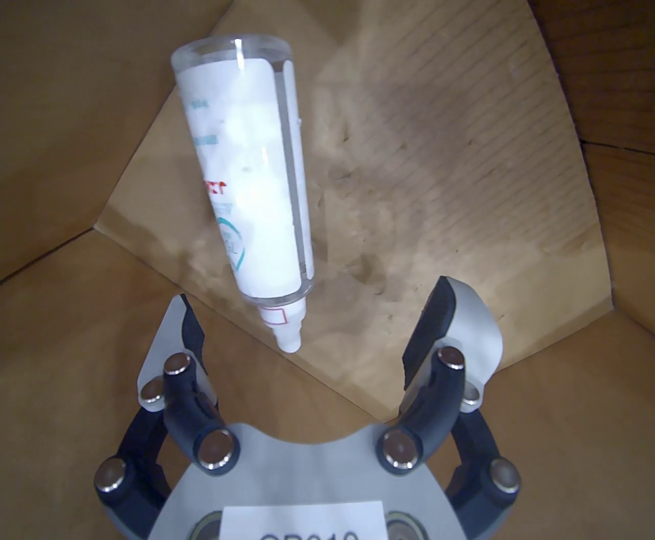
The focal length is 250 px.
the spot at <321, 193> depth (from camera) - 14 centimeters
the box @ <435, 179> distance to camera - 13 centimeters
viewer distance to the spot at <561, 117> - 11 centimeters
